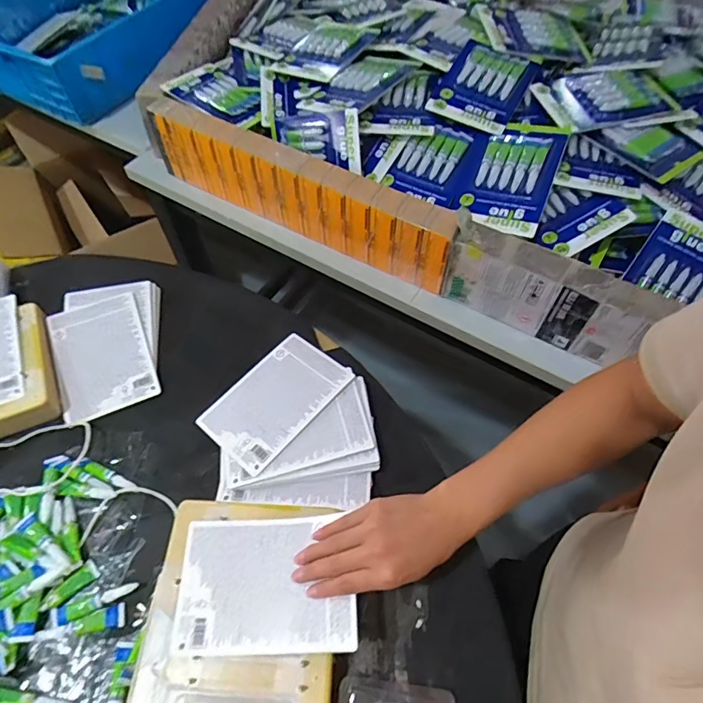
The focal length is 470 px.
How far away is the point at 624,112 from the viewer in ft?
2.100

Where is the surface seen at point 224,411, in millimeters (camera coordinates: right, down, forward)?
(-155, 73, 575)

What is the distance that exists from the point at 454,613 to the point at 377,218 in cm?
46.6

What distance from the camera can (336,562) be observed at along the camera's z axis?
422 mm

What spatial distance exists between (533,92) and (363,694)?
2.504ft

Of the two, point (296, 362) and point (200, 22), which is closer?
point (296, 362)

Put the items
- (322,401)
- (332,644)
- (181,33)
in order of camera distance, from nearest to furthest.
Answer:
(332,644) < (322,401) < (181,33)

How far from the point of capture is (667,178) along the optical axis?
23.99 inches

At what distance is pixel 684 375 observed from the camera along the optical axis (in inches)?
11.28

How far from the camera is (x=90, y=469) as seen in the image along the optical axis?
53.4 cm

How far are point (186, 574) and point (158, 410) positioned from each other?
21.1cm

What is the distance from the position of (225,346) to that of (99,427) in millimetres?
180

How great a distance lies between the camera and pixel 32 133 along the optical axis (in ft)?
4.498

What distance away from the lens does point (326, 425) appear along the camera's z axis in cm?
55.0

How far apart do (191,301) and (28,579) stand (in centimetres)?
36.9

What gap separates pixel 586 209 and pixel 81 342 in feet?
2.239

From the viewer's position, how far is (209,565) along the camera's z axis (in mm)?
455

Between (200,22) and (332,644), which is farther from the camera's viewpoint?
(200,22)

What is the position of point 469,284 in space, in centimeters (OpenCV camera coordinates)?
(15.8, -8.9, 63.0)

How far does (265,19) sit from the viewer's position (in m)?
0.912

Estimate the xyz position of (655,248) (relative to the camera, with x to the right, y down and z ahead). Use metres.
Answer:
(0.385, -0.131, 0.599)

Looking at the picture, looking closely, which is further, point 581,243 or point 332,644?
point 581,243

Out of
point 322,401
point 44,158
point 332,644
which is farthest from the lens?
point 44,158
